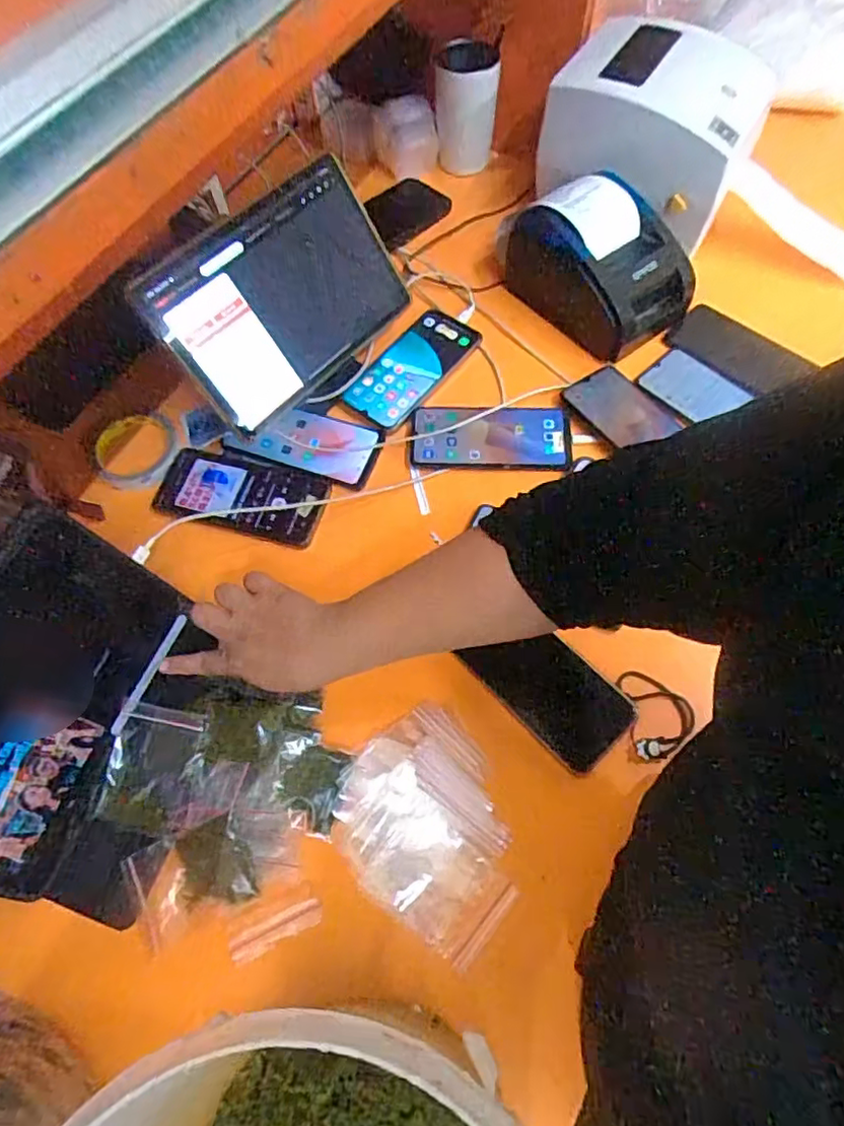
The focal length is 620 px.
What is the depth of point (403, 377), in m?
0.683
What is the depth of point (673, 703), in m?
0.512
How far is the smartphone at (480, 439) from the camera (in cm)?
64.4
